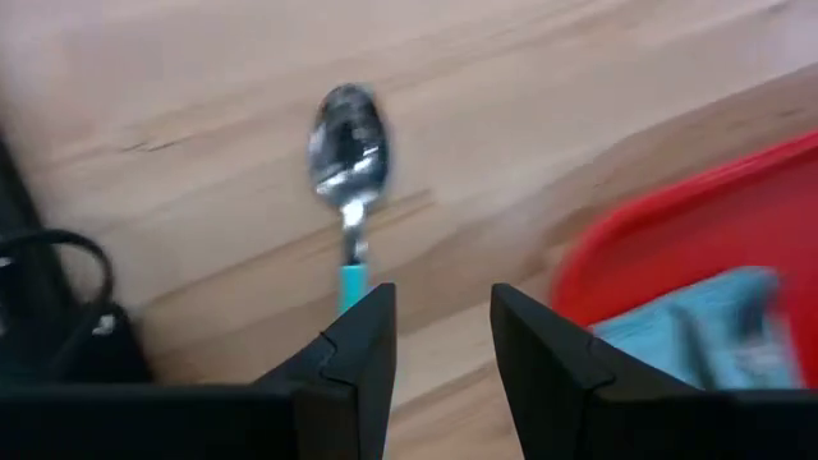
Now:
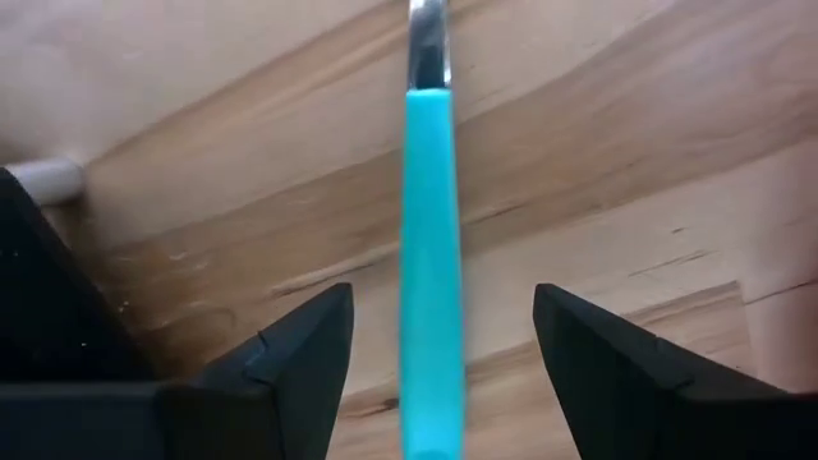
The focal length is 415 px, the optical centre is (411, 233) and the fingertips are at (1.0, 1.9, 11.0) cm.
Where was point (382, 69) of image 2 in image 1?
[327, 256]
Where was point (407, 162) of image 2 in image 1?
[341, 296]
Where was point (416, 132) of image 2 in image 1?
[347, 283]
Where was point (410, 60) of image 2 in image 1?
[344, 252]
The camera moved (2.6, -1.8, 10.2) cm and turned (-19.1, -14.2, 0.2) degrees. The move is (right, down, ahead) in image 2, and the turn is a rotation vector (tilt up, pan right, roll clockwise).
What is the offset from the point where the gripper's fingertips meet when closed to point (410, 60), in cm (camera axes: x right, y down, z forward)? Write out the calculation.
Same point in image 1: (344, 252)
Lens distortion: small
Corrected for the turn = (344, 252) rotated by (19.1, 14.2, -0.2) degrees = (448, 110)
Disparity in y = 110 - 60 = 50 px
Pixels from centre = 110 - 233 = -123 px
Depth = (focal length * move down - pixels from centre * move ahead) / disparity = (415 * (-1.8) - (-123) * 10.2) / 50 = (-747 - (-1254.6)) / 50 = 507.6 / 50 = 10.2 cm
Right of the camera = (x - centre x) * depth / focal length = (410 - 411) * 10.2 / 415 = 0.0 cm
Down from the camera = (y - centre y) * depth / focal length = (60 - 233) * 10.2 / 415 = -4.3 cm
Offset = (right, down, depth) - fingertips = (0.0, -4.3, 10.2) - (1.0, 1.9, 11.0) = (-1.0, -6.2, -0.8) cm
Between the fingers? no
